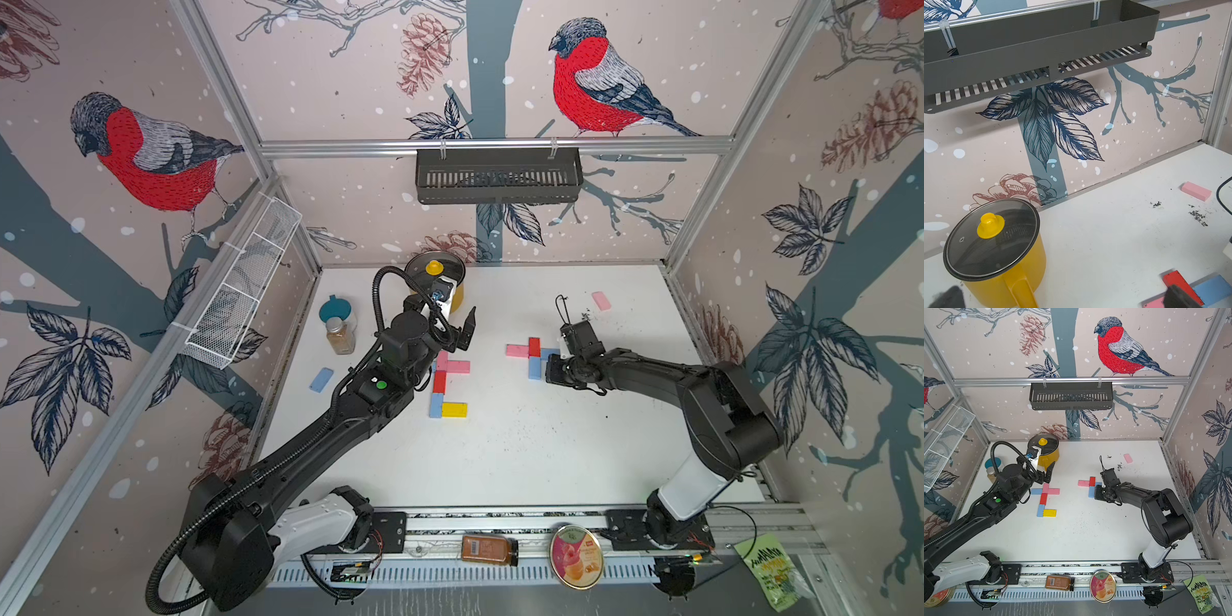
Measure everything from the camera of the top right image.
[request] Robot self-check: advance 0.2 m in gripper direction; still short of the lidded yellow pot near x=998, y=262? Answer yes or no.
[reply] no
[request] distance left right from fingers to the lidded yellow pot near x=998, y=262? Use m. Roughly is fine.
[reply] From here, 0.10 m to the left.
